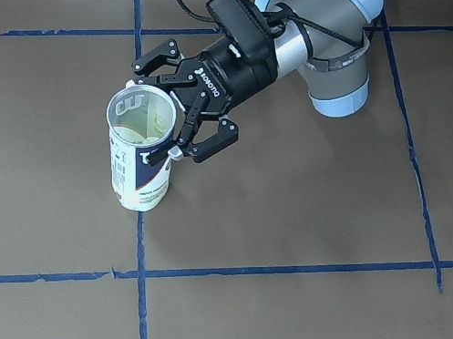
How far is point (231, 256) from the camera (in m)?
0.849
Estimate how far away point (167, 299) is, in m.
0.818
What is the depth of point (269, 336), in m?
0.807
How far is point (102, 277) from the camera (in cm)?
82.9
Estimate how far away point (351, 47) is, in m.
0.736
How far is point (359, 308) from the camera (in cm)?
82.9
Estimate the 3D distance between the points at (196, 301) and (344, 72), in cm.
34.2
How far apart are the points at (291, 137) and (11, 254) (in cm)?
42.9
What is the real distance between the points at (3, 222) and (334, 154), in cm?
47.9
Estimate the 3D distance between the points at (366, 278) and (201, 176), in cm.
26.4
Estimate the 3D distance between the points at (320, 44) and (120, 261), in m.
0.373
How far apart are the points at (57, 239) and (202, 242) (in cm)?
19.5
